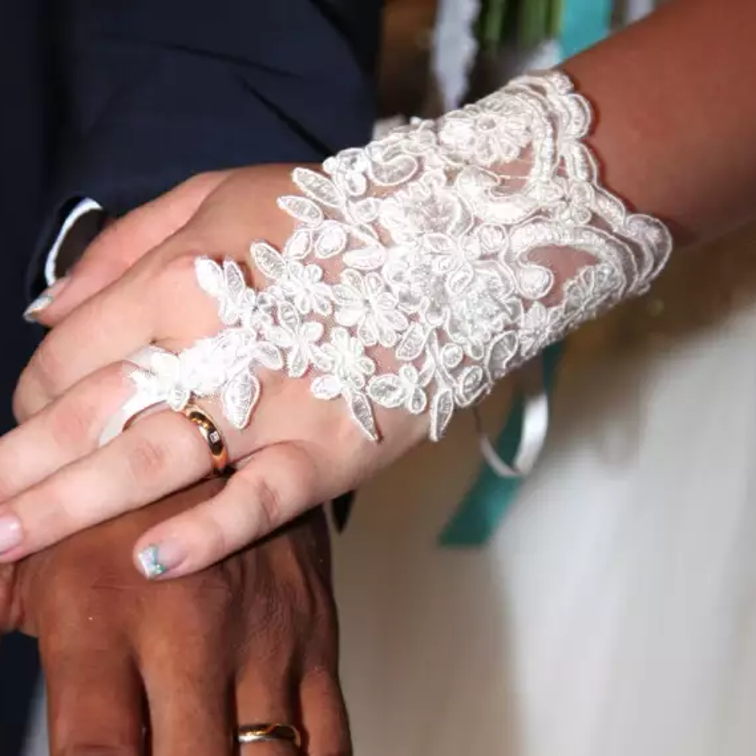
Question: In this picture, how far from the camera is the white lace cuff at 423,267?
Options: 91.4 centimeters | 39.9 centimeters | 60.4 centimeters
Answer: 39.9 centimeters

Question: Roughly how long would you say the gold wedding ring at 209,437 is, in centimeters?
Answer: 1.9 centimeters

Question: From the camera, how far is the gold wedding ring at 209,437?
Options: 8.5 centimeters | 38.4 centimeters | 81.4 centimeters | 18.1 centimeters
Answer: 38.4 centimeters

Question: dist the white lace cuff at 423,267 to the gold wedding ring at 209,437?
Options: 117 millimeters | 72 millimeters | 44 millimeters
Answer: 72 millimeters

